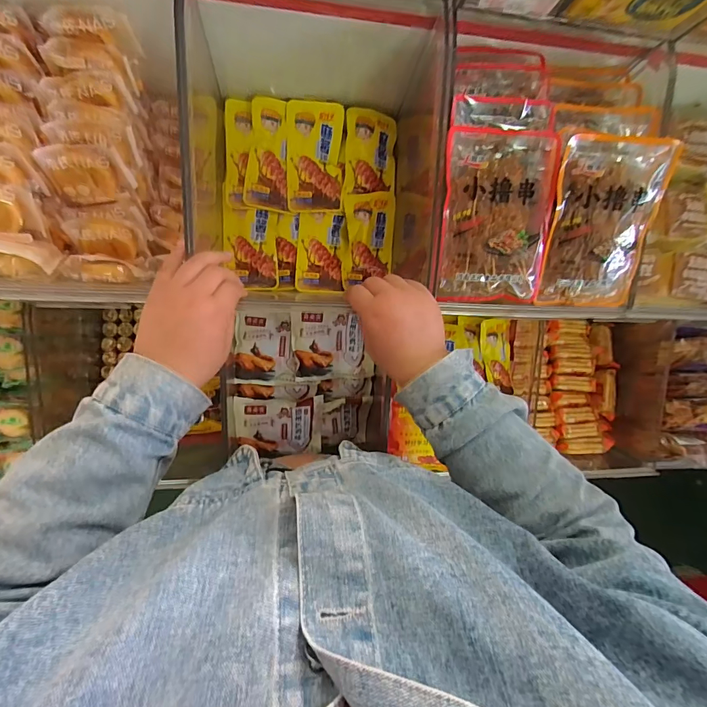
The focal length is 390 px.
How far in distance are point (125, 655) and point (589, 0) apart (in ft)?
1.937

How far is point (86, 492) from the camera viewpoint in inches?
11.81

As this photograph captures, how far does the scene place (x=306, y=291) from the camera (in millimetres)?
538

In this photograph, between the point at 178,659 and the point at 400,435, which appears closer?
the point at 178,659

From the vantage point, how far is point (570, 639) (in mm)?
196

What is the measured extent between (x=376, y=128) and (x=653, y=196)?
0.331m

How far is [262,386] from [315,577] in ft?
1.482

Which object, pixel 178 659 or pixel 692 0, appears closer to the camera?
pixel 178 659

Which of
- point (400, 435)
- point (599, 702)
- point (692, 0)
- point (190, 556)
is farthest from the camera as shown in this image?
point (400, 435)

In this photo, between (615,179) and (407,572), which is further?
(615,179)

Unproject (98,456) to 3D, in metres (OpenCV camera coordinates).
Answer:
(-0.199, 0.080, 0.306)

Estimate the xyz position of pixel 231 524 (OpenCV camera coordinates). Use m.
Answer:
(-0.078, 0.110, 0.252)

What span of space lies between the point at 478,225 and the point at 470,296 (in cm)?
7.6

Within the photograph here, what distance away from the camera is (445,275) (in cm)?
42.6

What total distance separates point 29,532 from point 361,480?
233mm

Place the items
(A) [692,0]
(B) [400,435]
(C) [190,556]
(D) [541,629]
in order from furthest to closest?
(B) [400,435]
(A) [692,0]
(C) [190,556]
(D) [541,629]

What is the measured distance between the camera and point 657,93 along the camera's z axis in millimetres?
430

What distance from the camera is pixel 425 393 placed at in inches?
14.49

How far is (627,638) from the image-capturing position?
0.223 meters

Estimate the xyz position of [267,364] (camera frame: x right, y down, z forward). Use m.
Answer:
(-0.139, 0.019, 0.632)

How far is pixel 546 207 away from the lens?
41.4 cm

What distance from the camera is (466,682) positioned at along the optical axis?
19.5cm

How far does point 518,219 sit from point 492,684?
38.7cm
